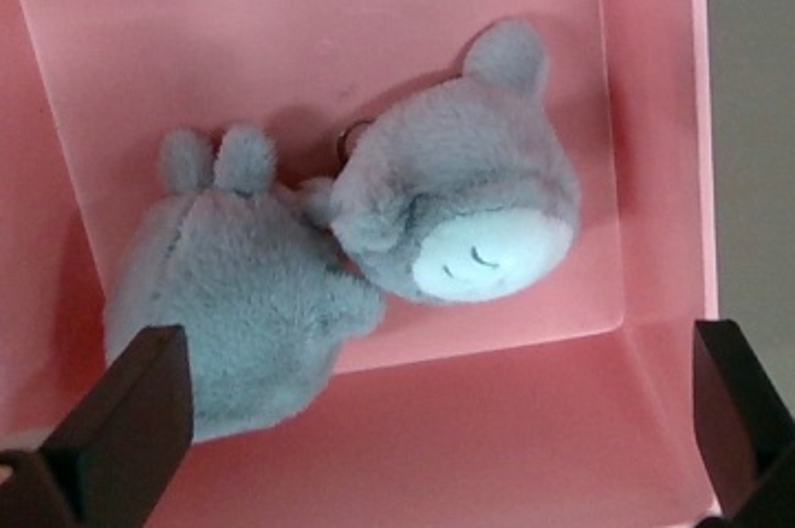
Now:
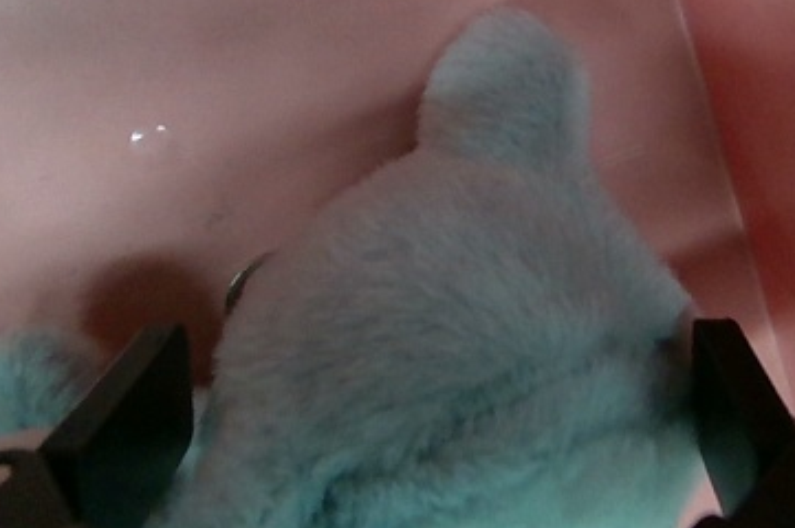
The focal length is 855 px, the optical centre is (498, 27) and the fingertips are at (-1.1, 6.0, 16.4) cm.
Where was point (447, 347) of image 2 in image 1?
[473, 154]
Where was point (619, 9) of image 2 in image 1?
[575, 34]
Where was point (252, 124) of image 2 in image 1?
[377, 49]
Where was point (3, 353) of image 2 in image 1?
[241, 134]
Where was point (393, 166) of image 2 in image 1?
[452, 81]
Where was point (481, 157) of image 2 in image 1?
[494, 85]
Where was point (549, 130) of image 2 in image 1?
[527, 81]
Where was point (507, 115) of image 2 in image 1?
[509, 70]
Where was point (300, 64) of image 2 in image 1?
[409, 24]
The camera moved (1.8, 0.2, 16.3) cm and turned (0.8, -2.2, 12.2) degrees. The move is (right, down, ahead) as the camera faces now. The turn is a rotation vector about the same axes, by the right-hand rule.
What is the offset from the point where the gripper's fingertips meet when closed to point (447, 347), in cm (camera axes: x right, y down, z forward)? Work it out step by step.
Match in image 1: (473, 154)
Lens distortion: small
Corrected for the turn = (473, 154) rotated by (-0.8, 2.2, -12.2) degrees = (534, 165)
Shift in y = 165 − 347 = -182 px
Pixels from centre = 165 − 27 = 138 px
Depth = (focal length × move down − pixels from centre × move ahead) ÷ shift = (855 × 0.2 − 138 × 16.3) ÷ (-182) = (171 − 2249.4) ÷ (-182) = -2078.4 ÷ (-182) = 11.4 cm
Right of the camera = (x − centre x) × depth ÷ focal length = (447 − 498) × 11.4 ÷ 855 = -0.7 cm
Down from the camera = (y − centre y) × depth ÷ focal length = (347 − 27) × 11.4 ÷ 855 = 4.3 cm
From the fingertips = (right, down, depth) − fingertips = (-0.7, 4.3, 11.4) − (-1.1, 6.0, 16.4) = (0.4, -1.7, -5.0) cm
If I closed now, would that point be between the fingertips? no
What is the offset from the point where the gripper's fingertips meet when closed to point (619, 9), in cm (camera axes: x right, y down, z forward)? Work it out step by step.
Match in image 1: (575, 34)
Lens distortion: small, but the shift is too small to rely on once the turn is undone
Estimated depth ≈ 17.3 cm
Right of the camera = (x − centre x) × depth ÷ focal length = (619 − 498) × 17.3 ÷ 855 = 2.4 cm
Down from the camera = (y − centre y) × depth ÷ focal length = (9 − 27) × 17.3 ÷ 855 = -0.4 cm
From the fingertips = (right, down, depth) − fingertips = (2.4, -0.4, 17.3) − (-1.1, 6.0, 16.4) = (3.5, -6.4, 0.9) cm
If I closed now, would that point be between the fingertips? no
